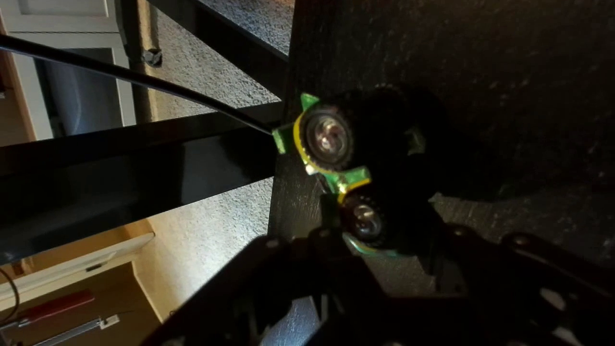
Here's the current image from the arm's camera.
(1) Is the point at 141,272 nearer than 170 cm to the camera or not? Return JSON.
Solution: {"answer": false}
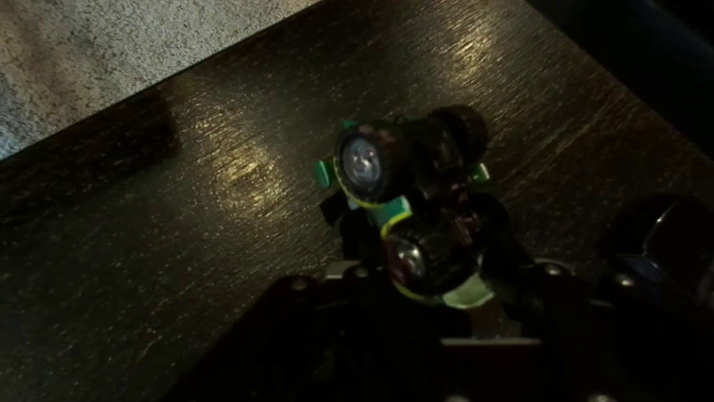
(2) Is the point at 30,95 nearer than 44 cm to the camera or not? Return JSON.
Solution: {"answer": false}
